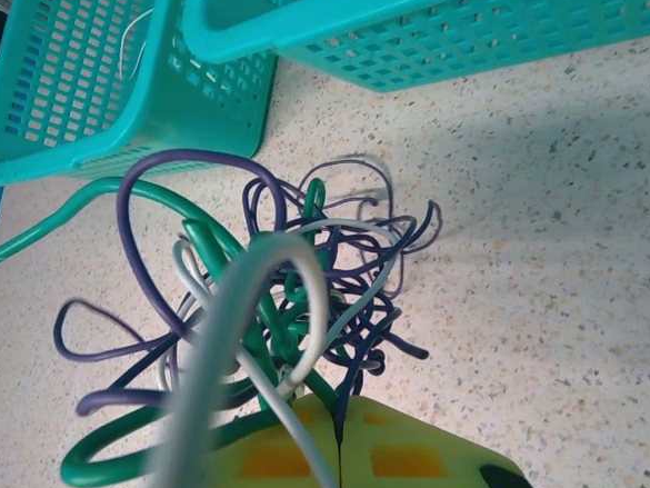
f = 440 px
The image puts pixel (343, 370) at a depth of 9 inches.
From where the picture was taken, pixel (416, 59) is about 8 inches away.
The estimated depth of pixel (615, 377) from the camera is 6 inches.
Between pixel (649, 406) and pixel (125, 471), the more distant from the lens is pixel (649, 406).
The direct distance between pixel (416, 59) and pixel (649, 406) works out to 7 inches.
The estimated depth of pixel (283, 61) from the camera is 12 inches.
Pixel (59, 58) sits 15 inches from the camera.
